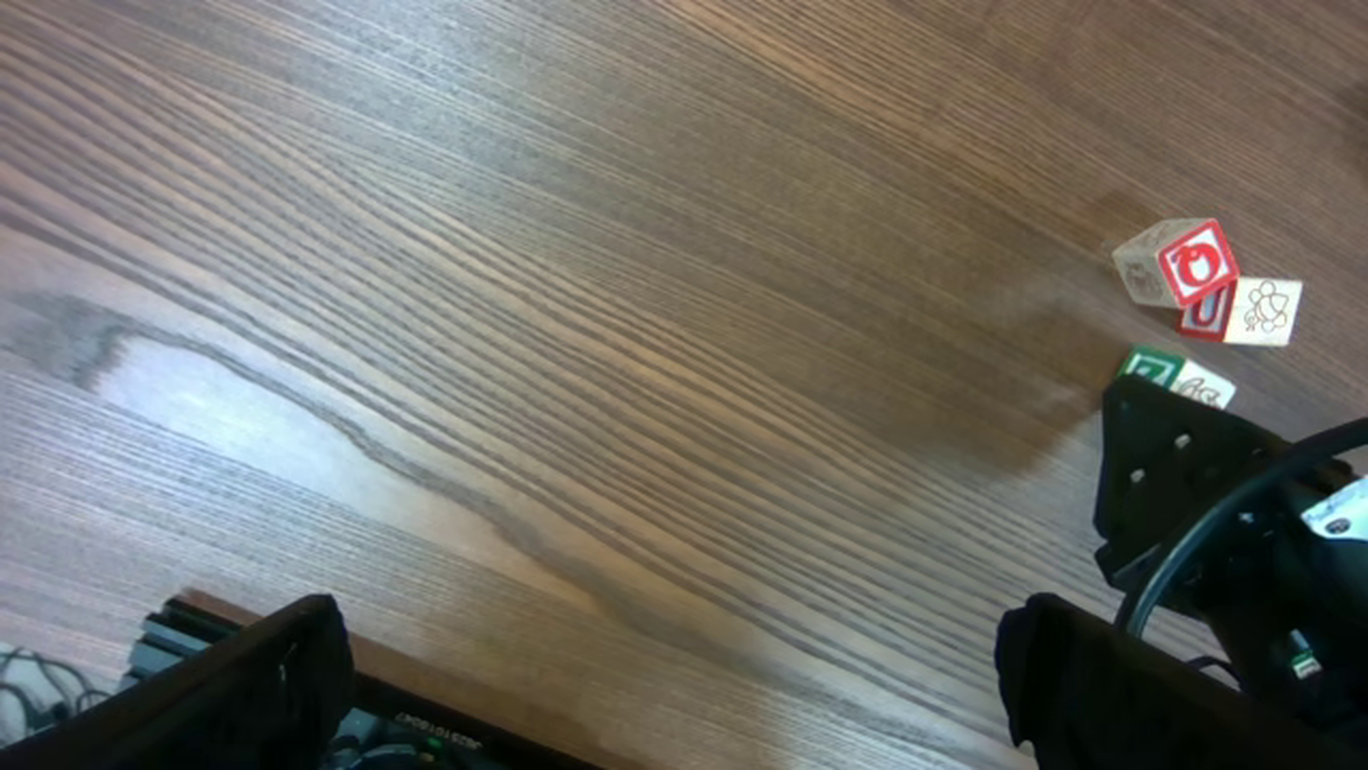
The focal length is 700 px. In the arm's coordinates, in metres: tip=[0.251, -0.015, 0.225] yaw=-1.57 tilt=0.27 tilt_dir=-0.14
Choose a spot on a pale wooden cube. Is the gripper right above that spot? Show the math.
Pale wooden cube: pixel (1247, 313)
Going straight down, the gripper lands at: (664, 363)
Gap right in the picture ≈ 0.259 m
Gap up in the picture ≈ 0.029 m
Picture right, in the arm's axes = (cos(yaw), sin(yaw)) = (cos(-1.57), sin(-1.57)) = (0.001, -1.000)
Picture up, in the arm's axes = (-sin(yaw), cos(yaw)) = (1.000, 0.001)
Move = gap right * picture right + gap up * picture up = 0.259 * (0.001, -1.000) + 0.029 * (1.000, 0.001) = (0.029, -0.259) m
Target = tip + move = (0.251, -0.015) + (0.029, -0.259) = (0.280, -0.274) m
Distance to move = sqrt(0.029^2 + (-0.259)^2) = 0.261 m
Lined up (within 0.02 m)? 0.261 >= 0.02, so no
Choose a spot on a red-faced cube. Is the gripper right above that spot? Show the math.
Red-faced cube: pixel (1176, 264)
Going straight down, the gripper lands at: (664, 363)
Gap right in the picture ≈ 0.223 m
Gap up in the picture ≈ 0.051 m
Picture right, in the arm's axes = (cos(yaw), sin(yaw)) = (cos(-1.57), sin(-1.57)) = (0.001, -1.000)
Picture up, in the arm's axes = (-sin(yaw), cos(yaw)) = (1.000, 0.001)
Move = gap right * picture right + gap up * picture up = 0.223 * (0.001, -1.000) + 0.051 * (1.000, 0.001) = (0.051, -0.223) m
Target = tip + move = (0.251, -0.015) + (0.051, -0.223) = (0.302, -0.238) m
Distance to move = sqrt(0.051^2 + (-0.223)^2) = 0.229 m
Lined up (within 0.02 m)? 0.229 >= 0.02, so no
